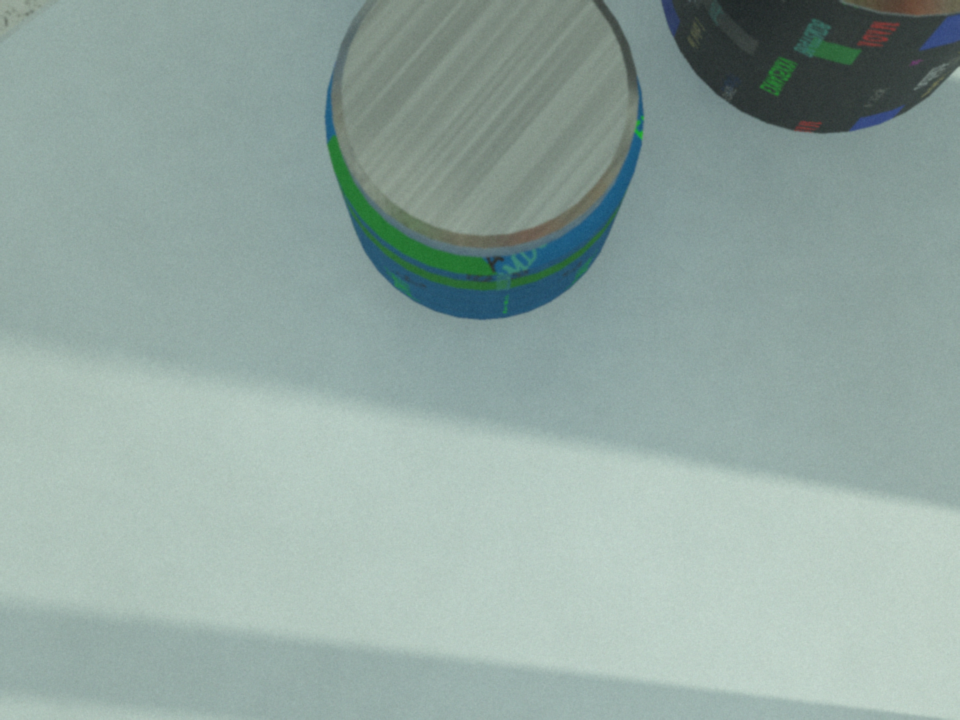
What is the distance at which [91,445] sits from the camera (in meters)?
0.469

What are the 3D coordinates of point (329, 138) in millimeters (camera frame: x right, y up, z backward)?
(-28, 42, -396)

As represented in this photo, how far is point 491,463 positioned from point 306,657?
0.059m

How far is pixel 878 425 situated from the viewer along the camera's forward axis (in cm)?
47.0

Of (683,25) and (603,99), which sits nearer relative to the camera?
(603,99)

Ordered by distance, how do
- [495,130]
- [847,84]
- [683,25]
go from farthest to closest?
[683,25] > [847,84] > [495,130]

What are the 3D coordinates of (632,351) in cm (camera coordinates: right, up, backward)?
(3.4, 0.2, -47.1)

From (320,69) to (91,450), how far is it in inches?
3.94

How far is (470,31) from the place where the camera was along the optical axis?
379mm

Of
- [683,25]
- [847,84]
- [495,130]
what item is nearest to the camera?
[495,130]

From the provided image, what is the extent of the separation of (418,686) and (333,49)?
0.475 ft

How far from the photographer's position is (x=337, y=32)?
18.82 inches

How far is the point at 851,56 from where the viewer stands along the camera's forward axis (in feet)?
1.319

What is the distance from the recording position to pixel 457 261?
1.289 feet

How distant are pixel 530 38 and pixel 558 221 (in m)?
0.034

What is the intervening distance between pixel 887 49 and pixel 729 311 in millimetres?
93

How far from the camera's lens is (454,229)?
1.231ft

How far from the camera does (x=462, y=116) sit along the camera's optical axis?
37.7 cm

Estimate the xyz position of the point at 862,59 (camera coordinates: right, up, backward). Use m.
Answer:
(0.073, 0.058, -0.404)

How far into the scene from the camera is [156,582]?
0.466 metres

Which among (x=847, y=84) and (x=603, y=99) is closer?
(x=603, y=99)

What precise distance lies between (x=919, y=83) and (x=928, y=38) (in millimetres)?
46
